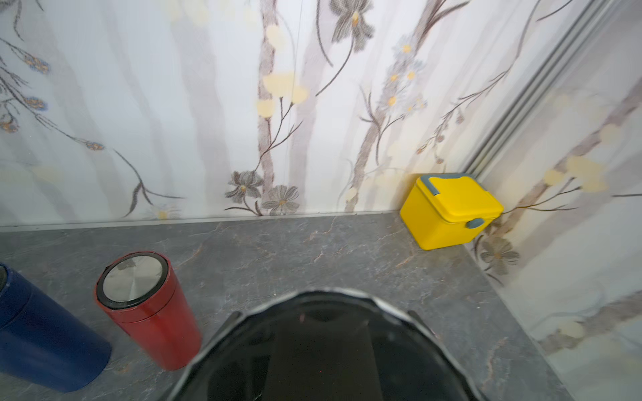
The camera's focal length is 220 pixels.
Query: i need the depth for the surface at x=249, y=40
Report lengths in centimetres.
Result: Approximately 37.6 centimetres.
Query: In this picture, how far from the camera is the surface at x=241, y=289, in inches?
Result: Approximately 18.1 inches.
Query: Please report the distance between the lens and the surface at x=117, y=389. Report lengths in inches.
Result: Approximately 12.7 inches.
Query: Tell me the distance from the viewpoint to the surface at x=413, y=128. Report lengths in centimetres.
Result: Approximately 58.3 centimetres.
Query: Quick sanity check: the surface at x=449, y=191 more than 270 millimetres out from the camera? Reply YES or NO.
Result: YES.
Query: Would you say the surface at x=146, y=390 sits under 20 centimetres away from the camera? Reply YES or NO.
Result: NO.
